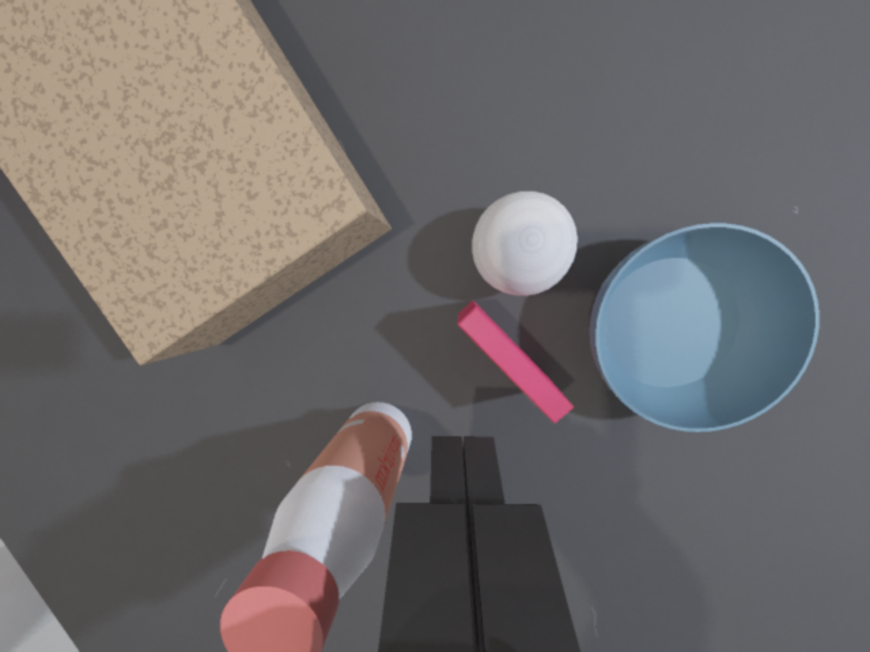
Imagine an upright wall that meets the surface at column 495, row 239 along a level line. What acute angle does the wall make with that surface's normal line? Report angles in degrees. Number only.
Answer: 39
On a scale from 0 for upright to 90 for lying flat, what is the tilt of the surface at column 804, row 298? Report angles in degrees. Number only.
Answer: 3
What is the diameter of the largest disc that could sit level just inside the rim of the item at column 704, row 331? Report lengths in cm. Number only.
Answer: 10
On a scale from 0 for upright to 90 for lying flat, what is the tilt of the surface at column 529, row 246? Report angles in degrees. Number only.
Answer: 82
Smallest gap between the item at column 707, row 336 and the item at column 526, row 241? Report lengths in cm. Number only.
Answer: 2
